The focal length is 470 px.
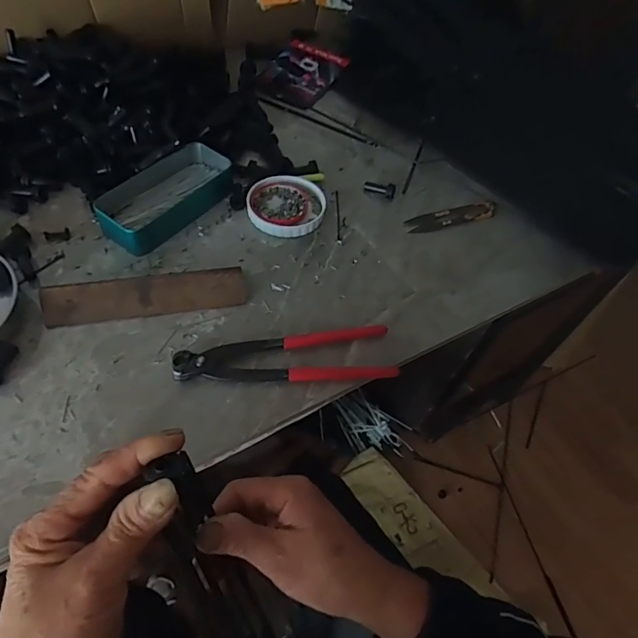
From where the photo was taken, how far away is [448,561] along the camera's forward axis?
3.537 ft

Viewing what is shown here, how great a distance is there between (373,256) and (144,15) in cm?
51.9

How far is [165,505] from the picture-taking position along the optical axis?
23.5 cm

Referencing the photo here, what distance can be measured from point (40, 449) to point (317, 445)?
2.942 ft

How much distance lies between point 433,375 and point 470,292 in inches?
19.35

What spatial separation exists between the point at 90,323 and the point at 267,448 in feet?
2.917

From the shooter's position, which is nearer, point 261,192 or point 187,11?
point 261,192

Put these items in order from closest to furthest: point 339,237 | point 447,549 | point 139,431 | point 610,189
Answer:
1. point 139,431
2. point 339,237
3. point 610,189
4. point 447,549

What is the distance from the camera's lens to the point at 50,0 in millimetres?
614

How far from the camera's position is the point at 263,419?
15.78 inches

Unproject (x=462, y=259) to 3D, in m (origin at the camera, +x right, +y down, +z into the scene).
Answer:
(0.168, -0.070, 0.547)

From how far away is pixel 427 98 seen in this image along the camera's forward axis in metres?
0.651

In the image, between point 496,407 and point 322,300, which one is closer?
point 322,300

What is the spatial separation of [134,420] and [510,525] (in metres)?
1.100

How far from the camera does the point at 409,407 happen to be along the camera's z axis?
1100 mm

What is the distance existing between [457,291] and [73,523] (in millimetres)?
409

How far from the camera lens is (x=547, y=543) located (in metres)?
1.156

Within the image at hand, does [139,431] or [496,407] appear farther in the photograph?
[496,407]

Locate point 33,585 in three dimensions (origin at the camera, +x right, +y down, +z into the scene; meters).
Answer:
(-0.132, 0.123, 0.217)

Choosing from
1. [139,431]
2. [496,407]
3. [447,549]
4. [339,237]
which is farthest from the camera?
[496,407]

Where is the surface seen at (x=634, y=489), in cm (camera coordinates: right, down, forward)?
(87.3, 47.1, 129.8)

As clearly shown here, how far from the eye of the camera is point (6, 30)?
23.31 inches

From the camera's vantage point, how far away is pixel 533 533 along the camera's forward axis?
1.168m
